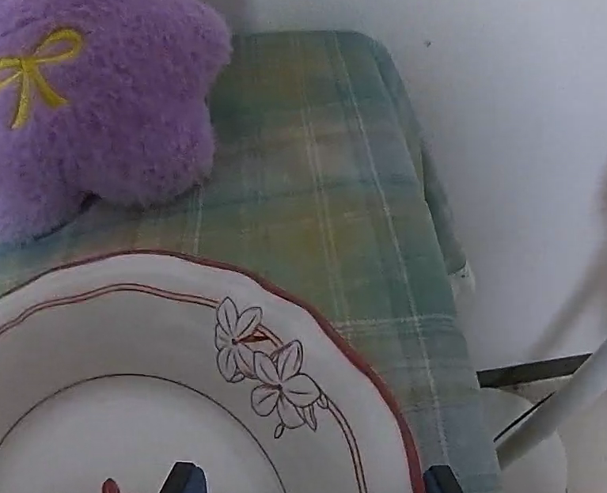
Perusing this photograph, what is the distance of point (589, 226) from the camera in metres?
0.480

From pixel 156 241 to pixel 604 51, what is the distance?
1.157 feet

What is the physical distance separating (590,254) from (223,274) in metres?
0.533

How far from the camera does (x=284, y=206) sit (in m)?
0.194

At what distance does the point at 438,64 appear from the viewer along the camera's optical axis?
329 millimetres

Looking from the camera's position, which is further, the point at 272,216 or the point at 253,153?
the point at 253,153

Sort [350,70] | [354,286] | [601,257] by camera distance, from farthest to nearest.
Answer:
[601,257], [350,70], [354,286]

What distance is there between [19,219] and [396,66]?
0.261 metres

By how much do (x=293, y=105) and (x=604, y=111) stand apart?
29.3cm

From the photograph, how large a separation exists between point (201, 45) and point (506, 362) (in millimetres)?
731

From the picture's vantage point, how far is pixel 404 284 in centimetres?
16.6

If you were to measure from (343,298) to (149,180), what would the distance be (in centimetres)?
9.2

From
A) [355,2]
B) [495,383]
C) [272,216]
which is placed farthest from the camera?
[495,383]

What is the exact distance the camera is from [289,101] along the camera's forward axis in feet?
0.792

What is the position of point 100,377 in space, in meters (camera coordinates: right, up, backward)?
(-0.065, -0.039, -0.141)

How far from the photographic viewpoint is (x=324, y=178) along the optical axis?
20.2 centimetres

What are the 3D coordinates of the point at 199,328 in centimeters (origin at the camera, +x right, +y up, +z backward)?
(-2.9, -2.3, -13.4)

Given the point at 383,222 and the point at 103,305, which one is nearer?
the point at 103,305

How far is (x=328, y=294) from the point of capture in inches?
6.54

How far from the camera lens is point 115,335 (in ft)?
0.459

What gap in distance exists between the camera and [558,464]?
712mm

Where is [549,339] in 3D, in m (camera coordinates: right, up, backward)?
(0.393, -0.134, -0.699)
